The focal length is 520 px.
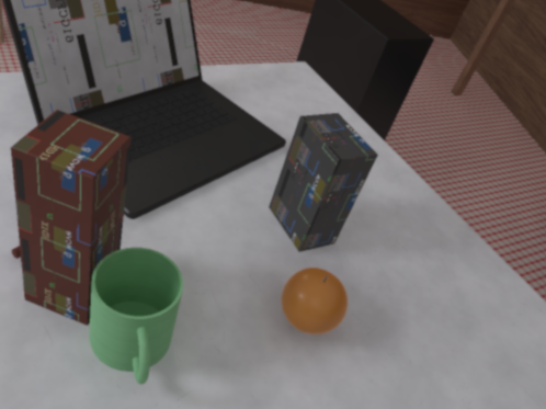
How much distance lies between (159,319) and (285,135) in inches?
20.70

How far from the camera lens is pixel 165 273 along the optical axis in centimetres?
55.1

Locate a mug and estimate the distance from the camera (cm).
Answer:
(134,294), 58.6 cm

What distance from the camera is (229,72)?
3.486 ft

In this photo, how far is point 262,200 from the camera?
793 mm

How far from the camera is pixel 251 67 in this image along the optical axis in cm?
110.4

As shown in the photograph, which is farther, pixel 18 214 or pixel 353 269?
pixel 353 269

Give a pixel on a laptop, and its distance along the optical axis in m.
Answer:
(132, 76), 0.869 m

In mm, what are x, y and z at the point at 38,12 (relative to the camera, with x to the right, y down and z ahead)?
(-338, -278, 727)

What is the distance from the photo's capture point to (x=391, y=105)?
200.5cm

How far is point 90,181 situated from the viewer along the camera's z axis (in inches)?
16.74

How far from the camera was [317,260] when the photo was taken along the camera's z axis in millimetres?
729

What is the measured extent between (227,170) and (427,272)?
332 millimetres

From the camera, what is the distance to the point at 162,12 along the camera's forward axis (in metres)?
0.891

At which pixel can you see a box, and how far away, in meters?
(320, 180), 0.661 meters

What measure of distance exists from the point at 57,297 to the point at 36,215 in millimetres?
116

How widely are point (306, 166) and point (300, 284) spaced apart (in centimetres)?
16.5

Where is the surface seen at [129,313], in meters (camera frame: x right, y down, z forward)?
(-0.163, 0.123, 0.582)
